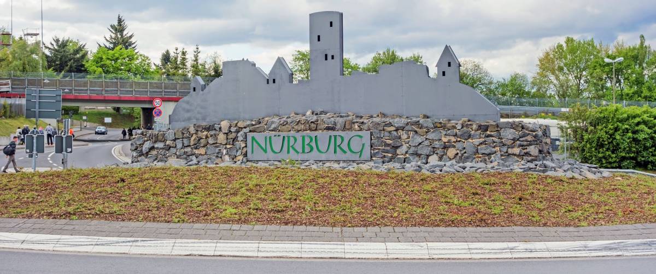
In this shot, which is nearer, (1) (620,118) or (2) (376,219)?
(2) (376,219)

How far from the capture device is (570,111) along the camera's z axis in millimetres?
24078

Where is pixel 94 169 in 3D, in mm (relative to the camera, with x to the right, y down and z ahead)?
(-6604, 904, 15320)

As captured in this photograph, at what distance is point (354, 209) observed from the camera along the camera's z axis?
10.0 metres

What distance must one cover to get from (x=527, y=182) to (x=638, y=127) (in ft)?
42.5

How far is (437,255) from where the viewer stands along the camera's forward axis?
26.0 ft

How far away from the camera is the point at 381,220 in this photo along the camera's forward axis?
30.9ft

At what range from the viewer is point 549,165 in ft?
47.4

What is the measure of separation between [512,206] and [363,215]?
9.81 ft

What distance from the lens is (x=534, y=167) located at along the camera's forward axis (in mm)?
14250

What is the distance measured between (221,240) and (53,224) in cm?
327

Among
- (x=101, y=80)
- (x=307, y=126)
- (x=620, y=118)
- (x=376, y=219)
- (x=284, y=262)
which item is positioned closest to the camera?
(x=284, y=262)

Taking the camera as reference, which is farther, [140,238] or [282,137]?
[282,137]

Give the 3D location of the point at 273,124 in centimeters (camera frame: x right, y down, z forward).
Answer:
(-169, -40, 1686)

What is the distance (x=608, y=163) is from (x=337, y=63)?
43.3ft

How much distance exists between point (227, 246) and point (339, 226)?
1975 mm

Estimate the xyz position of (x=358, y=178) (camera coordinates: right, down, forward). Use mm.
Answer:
(714, 985, 12766)

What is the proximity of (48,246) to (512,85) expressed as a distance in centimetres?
5781

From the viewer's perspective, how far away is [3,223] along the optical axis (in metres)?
9.51

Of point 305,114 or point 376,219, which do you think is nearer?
point 376,219

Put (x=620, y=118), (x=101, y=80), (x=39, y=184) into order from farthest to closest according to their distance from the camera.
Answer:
(x=101, y=80), (x=620, y=118), (x=39, y=184)

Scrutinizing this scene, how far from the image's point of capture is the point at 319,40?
16.7m

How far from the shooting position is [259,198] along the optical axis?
10.9 meters
